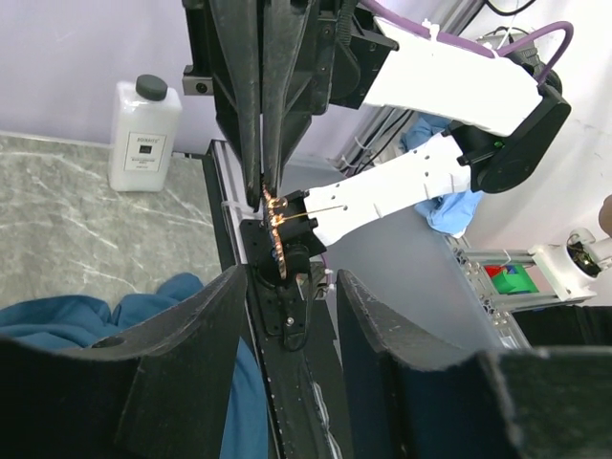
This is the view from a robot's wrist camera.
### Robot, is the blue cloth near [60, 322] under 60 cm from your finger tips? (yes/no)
Yes

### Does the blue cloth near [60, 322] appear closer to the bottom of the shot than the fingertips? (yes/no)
Yes

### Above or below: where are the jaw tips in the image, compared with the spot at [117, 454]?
Above

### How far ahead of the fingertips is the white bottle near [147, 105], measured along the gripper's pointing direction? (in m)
About 0.322 m

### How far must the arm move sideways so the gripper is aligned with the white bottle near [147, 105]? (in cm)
18.9 cm to the left

